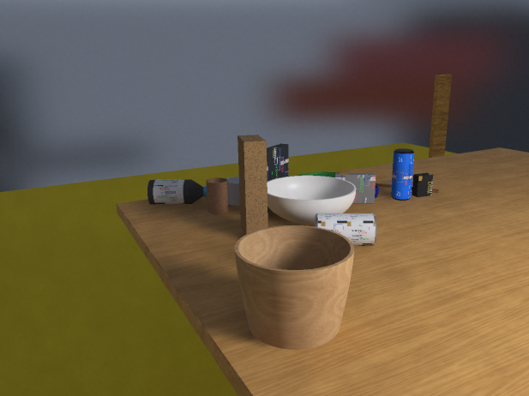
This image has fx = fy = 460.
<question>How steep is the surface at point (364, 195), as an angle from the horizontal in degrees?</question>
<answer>90</answer>
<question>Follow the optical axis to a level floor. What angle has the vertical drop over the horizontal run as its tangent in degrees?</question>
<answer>17</answer>
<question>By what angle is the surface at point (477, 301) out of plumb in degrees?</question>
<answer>90</answer>
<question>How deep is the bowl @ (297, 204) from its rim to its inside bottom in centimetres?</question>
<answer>7.2</answer>
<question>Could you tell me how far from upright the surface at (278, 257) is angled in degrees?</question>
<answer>7</answer>
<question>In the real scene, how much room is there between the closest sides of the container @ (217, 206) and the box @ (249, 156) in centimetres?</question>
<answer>11.6</answer>
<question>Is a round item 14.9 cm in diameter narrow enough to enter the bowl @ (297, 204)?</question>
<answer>yep</answer>
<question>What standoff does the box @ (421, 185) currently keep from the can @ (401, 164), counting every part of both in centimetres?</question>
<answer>1.9</answer>
